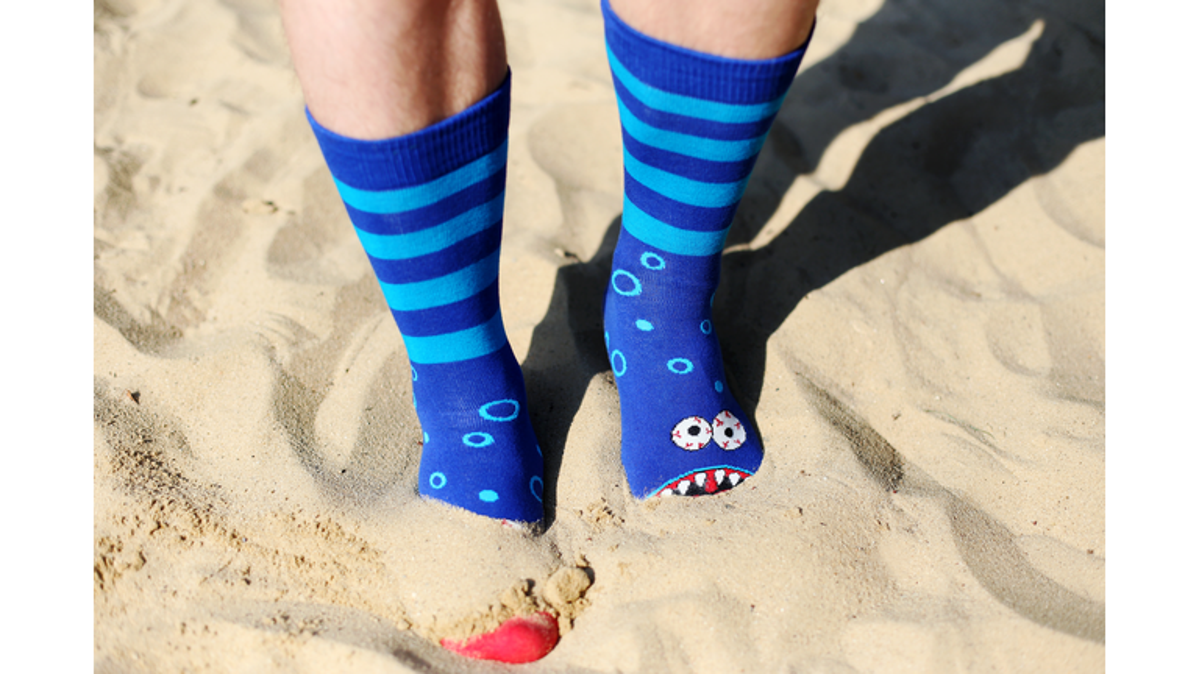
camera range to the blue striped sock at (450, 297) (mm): 610
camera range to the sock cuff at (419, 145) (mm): 540
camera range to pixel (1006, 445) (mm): 728
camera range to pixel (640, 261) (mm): 715
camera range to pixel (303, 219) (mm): 910
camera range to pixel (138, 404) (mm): 729
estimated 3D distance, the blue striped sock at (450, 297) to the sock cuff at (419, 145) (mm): 110
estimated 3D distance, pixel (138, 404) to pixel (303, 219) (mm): 257
